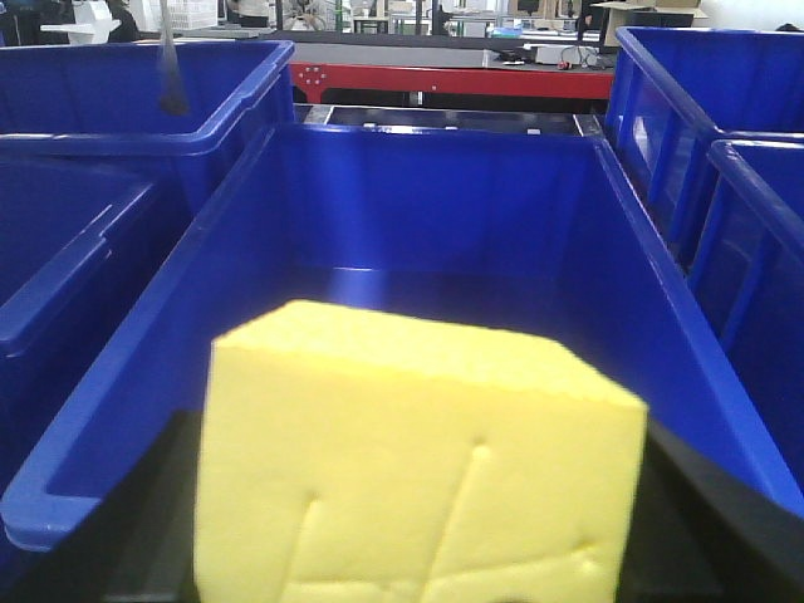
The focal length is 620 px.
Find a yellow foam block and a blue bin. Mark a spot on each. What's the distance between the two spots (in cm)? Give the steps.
Yellow foam block: pixel (415, 452), depth ≈ 7.6 cm
Blue bin: pixel (427, 201), depth ≈ 68.2 cm
Difference across the image ≈ 11.2 cm
Depth difference = 68.2 - 7.6 = 60.6 cm
Distance = √(difference across the image² + depth difference²) = √(11.2² + 60.6²) = 61.6 cm
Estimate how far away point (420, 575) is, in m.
0.078
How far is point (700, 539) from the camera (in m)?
0.080
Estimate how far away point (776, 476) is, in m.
0.284
